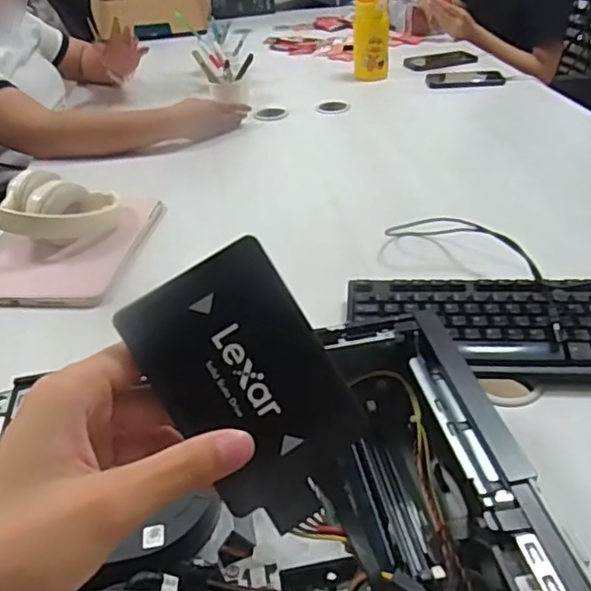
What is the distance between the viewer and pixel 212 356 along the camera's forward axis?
25.3 centimetres

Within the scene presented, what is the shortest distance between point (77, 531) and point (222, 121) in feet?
3.253

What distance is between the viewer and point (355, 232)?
0.783 metres

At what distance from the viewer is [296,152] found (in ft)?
3.336

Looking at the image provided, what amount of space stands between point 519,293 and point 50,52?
1.250m

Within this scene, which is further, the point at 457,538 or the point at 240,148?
the point at 240,148

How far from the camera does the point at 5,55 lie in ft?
3.736

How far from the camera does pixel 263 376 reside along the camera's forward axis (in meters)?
0.256

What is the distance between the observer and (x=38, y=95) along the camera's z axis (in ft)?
3.971

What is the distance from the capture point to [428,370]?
0.450 metres

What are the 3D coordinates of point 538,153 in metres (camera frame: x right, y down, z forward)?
(0.374, -0.219, 0.926)

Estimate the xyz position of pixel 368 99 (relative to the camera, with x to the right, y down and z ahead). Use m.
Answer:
(0.147, -0.398, 1.219)

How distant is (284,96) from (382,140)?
351 millimetres

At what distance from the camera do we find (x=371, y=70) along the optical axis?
1.319 m

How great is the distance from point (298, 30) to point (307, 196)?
1.181 meters

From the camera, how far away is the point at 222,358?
253 millimetres

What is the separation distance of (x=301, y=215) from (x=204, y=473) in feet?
2.054

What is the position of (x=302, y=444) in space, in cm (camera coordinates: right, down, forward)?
(0.3, 6.3, 25.7)

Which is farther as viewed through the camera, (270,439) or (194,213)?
(194,213)

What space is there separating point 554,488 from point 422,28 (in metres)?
1.531

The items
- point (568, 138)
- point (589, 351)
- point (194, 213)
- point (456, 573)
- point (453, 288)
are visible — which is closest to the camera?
point (456, 573)

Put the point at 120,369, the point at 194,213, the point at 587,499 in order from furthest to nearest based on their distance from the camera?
1. the point at 194,213
2. the point at 587,499
3. the point at 120,369

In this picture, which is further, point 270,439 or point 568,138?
point 568,138
